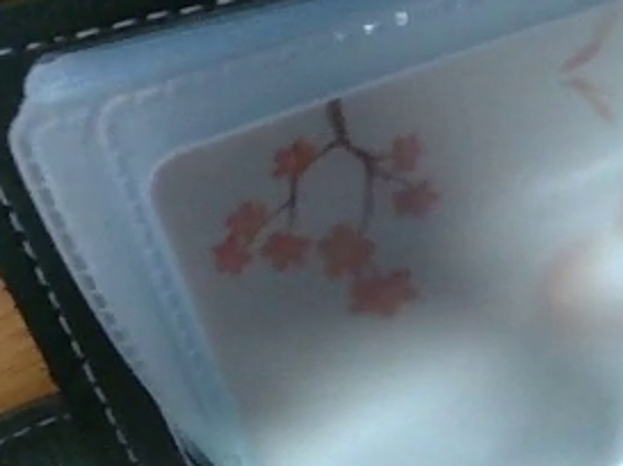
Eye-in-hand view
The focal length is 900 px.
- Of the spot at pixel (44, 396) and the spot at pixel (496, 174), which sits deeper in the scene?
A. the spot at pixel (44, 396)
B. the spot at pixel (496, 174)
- A.
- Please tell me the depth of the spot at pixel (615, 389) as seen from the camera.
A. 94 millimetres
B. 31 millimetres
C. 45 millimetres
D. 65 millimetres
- A.
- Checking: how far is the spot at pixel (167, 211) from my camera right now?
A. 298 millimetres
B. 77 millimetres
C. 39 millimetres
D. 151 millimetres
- B.
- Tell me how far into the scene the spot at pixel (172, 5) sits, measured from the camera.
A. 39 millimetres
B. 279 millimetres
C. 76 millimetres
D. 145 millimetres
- C.
